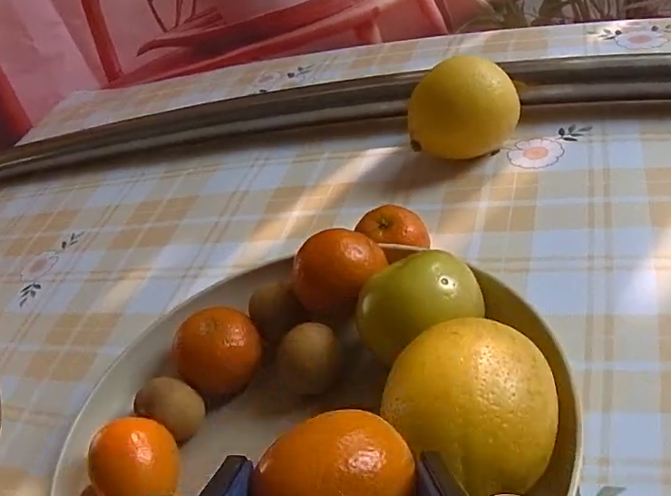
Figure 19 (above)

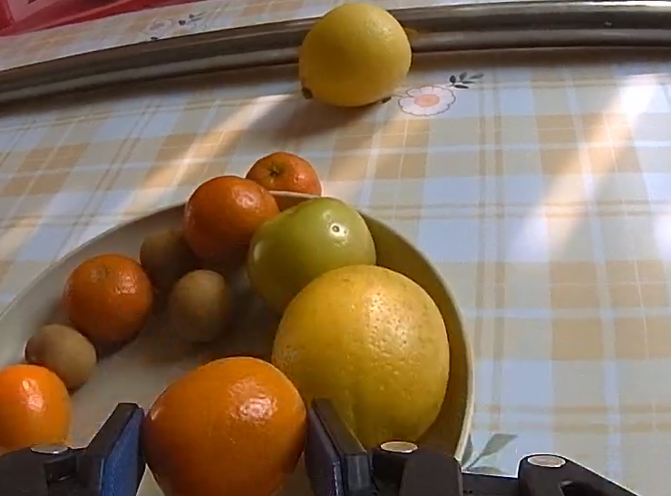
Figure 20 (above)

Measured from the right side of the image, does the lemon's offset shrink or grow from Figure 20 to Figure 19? shrink
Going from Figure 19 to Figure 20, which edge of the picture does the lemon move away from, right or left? right
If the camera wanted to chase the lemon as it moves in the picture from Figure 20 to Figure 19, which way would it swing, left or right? right
